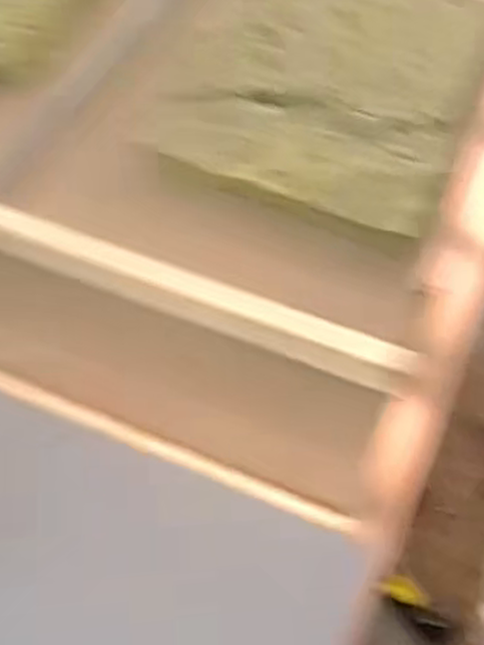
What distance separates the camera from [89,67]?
0.989m

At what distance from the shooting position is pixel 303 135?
0.841 meters

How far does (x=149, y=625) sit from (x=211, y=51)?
65.6 cm

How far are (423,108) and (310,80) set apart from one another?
0.146 metres

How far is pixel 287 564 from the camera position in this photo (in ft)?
2.183

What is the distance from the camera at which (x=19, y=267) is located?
0.790 m

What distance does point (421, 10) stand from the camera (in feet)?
3.176

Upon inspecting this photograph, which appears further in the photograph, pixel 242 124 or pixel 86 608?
pixel 242 124

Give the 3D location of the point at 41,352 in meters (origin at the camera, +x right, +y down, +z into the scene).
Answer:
(-0.204, 0.030, 0.807)

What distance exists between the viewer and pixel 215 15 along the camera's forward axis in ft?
3.274

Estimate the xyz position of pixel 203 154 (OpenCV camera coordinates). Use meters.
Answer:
(-0.042, -0.184, 0.839)

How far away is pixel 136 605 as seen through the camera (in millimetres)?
659

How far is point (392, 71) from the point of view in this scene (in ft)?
2.979

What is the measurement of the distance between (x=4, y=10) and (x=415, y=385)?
0.780 meters

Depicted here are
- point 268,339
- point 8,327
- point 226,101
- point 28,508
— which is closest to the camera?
point 28,508

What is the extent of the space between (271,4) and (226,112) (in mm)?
241

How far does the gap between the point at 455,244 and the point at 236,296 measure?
214 mm

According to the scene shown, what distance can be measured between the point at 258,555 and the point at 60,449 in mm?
191

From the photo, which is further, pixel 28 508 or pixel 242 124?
pixel 242 124

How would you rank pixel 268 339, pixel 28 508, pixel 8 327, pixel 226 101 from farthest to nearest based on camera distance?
pixel 226 101, pixel 8 327, pixel 268 339, pixel 28 508

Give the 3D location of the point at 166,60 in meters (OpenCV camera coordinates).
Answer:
(-0.095, -0.328, 0.958)

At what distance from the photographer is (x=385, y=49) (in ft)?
3.070

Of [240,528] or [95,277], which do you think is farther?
[95,277]
